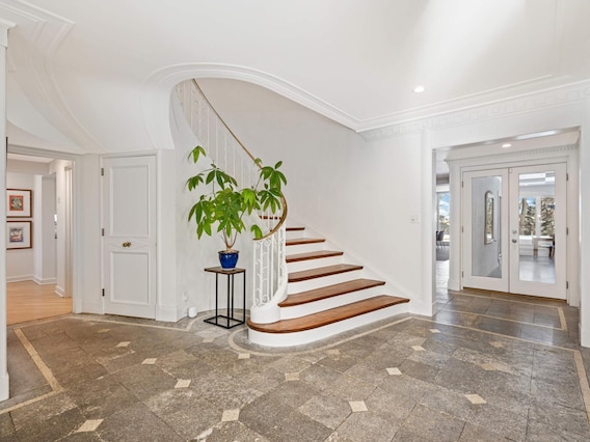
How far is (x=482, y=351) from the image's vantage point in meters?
3.02

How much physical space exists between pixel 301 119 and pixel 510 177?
3697 millimetres

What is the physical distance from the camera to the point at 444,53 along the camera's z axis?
2.61 m

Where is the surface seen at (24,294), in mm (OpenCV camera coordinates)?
(-4721, 1282, 5753)

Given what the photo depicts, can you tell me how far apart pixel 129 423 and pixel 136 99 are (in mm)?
3080

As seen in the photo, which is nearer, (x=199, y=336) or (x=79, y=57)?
(x=79, y=57)

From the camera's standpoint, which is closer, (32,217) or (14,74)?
(14,74)

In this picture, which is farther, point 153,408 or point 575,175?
point 575,175

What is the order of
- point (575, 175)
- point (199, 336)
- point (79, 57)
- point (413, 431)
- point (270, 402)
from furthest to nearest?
point (575, 175) → point (199, 336) → point (79, 57) → point (270, 402) → point (413, 431)

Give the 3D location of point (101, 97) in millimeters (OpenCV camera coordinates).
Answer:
(-2068, -1329, 3488)

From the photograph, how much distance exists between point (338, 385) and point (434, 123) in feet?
10.9

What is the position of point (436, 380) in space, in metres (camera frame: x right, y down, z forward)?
(1.14, 1.27, 2.49)

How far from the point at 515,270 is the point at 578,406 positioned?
360 cm

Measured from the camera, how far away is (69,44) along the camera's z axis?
2611 mm

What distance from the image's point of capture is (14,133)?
12.3ft

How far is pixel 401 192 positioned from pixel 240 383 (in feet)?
10.4

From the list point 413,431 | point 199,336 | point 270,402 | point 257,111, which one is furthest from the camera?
point 257,111

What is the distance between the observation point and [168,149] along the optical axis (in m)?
4.11

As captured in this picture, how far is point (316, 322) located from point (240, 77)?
8.56 feet

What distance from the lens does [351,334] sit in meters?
3.51

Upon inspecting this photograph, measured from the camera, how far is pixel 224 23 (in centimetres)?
227

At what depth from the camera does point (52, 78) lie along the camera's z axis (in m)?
3.15

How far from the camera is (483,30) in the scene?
89.5 inches
